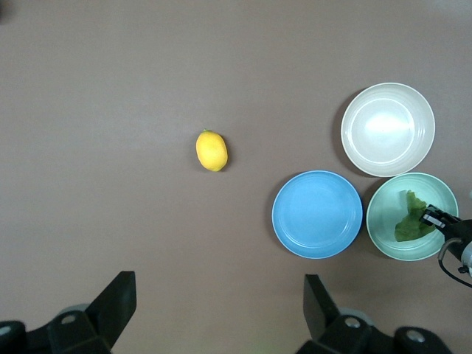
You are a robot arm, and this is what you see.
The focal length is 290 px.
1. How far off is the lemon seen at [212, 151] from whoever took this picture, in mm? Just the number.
580
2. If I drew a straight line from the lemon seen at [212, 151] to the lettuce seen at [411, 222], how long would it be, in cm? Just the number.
46.1
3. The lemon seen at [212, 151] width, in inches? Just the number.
2.5
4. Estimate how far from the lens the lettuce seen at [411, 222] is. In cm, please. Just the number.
62.4
